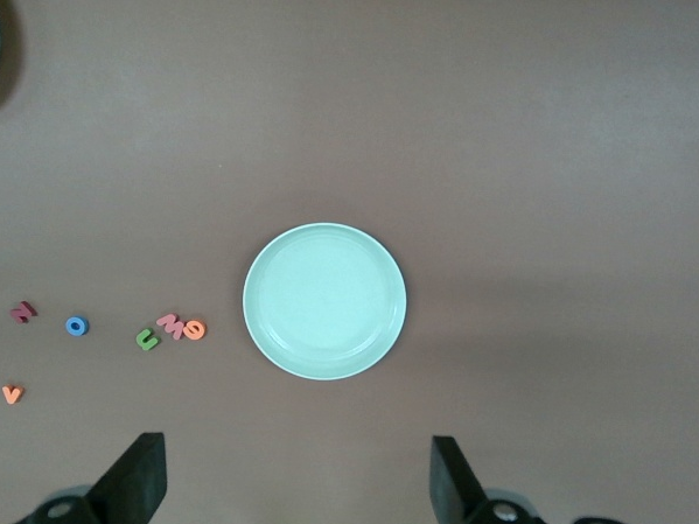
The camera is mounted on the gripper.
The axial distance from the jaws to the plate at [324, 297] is 40.6 centimeters.
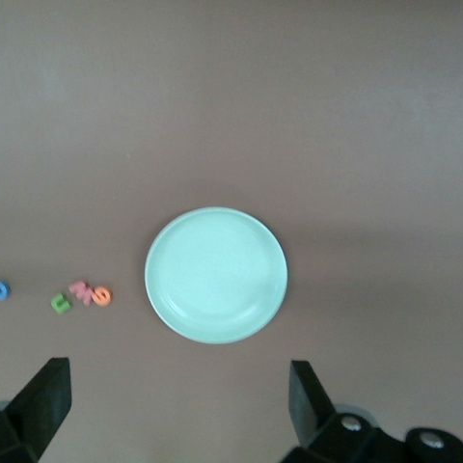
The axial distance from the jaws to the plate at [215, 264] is 37.2 centimeters.
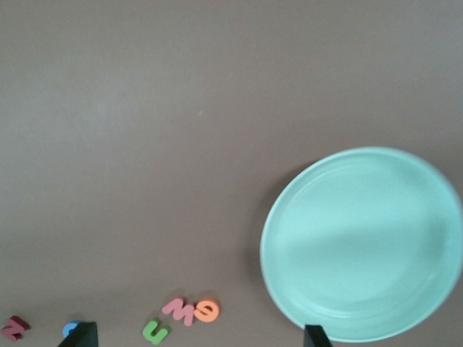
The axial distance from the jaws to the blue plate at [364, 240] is 19.4 centimeters.
